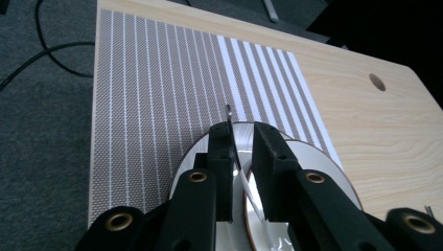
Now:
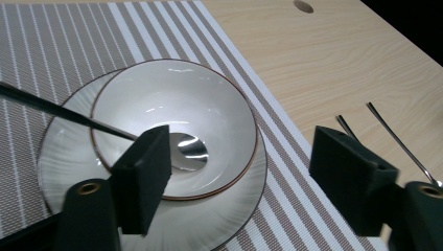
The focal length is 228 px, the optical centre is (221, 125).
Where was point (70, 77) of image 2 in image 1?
[180, 108]
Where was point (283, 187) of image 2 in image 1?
out of view
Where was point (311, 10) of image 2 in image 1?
[384, 89]
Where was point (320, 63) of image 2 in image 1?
[387, 149]
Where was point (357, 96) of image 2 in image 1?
[418, 196]
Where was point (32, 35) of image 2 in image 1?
[154, 54]
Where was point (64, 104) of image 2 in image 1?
[190, 149]
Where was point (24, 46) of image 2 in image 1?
[146, 64]
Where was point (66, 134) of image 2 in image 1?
hidden
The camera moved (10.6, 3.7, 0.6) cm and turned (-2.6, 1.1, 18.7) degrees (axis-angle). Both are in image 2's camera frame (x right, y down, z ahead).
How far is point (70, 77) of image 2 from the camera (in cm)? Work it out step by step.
Same point in image 1: (180, 108)
Lens distortion: small
Corrected for the turn = (180, 108) rotated by (2.6, -1.1, -18.7) degrees = (170, 113)
Parallax in x = 170 − 70 = 100 px
Pixels from centre = 170 − 221 = -51 px
Depth = (focal length × move right − pixels from centre × move ahead) ÷ parallax = (228 × 10.6 − (-51) × 0.6) ÷ 100 = (2416.8 − (-30.6)) ÷ 100 = 2447.4 ÷ 100 = 24.5 cm
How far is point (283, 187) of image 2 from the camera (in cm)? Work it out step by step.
Same point in image 1: out of view, so can't triangulate
Estimated depth ≈ 23.7 cm
